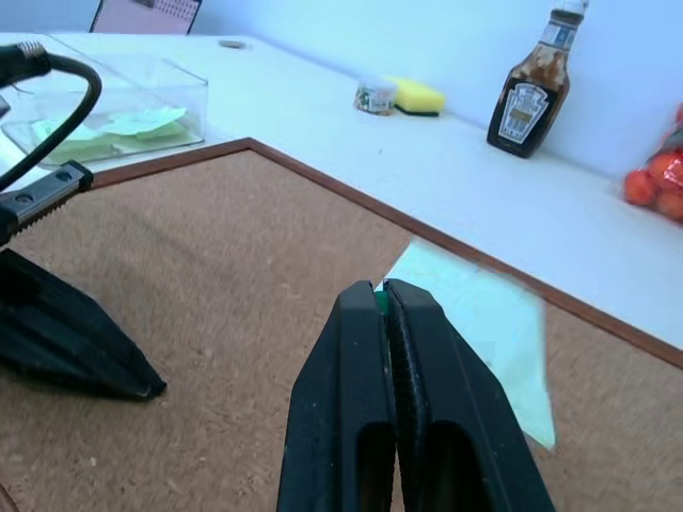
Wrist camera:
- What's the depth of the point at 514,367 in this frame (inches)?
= 8.5
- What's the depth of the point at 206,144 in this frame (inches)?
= 15.3
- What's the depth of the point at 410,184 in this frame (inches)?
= 16.1
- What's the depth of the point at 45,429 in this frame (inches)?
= 5.7
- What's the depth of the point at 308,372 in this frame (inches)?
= 2.7
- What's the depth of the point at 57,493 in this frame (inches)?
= 5.1
